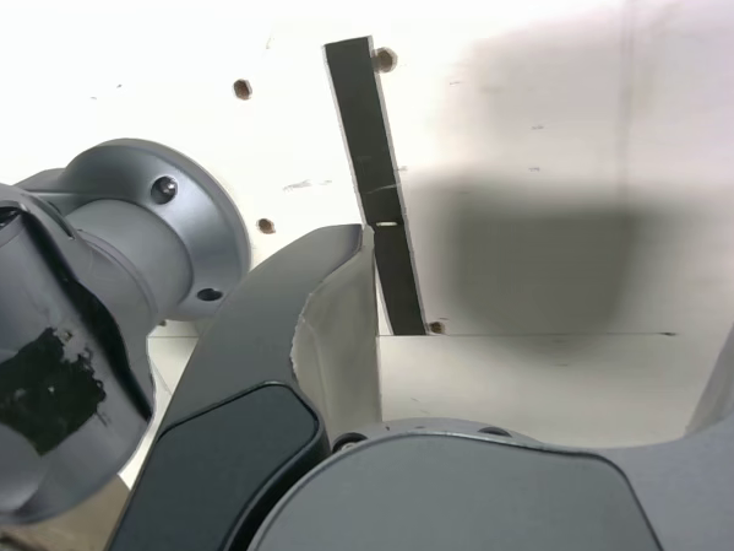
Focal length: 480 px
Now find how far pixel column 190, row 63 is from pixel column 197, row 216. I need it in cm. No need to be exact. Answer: 7 centimeters
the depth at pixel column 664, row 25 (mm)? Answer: 162 millimeters
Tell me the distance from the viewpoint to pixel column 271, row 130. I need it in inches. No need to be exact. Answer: 8 inches
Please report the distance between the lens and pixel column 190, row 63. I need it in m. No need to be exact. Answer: 0.20 meters
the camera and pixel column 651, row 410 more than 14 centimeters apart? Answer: yes
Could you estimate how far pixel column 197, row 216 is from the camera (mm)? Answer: 231 millimeters
